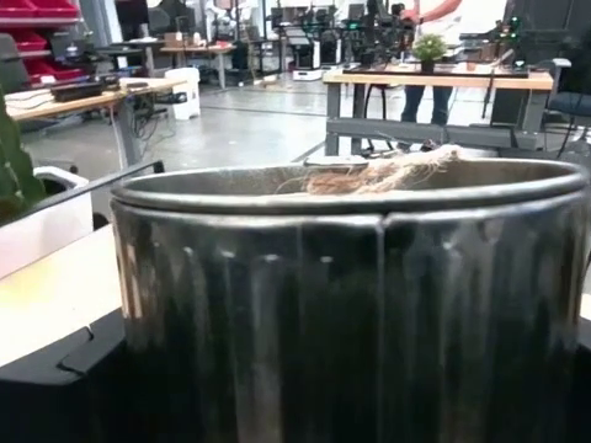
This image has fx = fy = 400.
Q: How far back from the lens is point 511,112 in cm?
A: 236 cm
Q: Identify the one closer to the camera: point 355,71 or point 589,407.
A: Point 589,407
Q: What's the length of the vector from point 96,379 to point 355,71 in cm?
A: 250 cm
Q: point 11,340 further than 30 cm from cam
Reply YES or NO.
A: NO
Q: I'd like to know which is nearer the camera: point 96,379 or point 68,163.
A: Point 96,379
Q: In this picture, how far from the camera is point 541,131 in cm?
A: 219 cm
